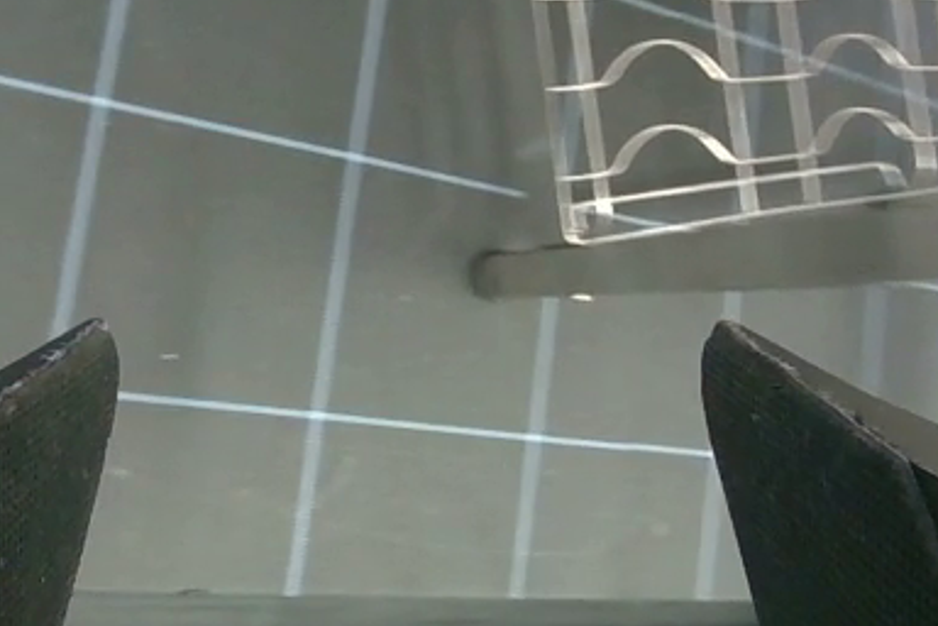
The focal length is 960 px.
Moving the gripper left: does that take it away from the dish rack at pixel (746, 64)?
yep
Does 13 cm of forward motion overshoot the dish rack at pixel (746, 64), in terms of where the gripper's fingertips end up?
nope
